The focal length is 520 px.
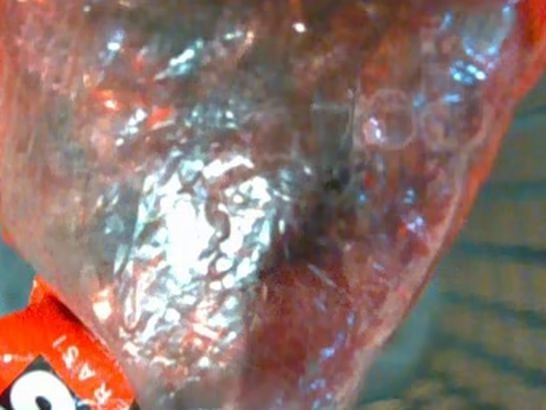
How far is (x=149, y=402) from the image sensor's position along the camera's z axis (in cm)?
7.2

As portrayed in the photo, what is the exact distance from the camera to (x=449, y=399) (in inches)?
13.08

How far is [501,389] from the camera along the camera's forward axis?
31.4 cm

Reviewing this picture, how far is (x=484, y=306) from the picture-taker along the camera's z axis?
1.094 ft

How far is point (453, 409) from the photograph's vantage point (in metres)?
0.325

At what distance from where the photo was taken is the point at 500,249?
31.6cm

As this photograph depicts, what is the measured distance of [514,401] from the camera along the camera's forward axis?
0.304 m

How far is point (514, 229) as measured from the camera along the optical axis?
304mm
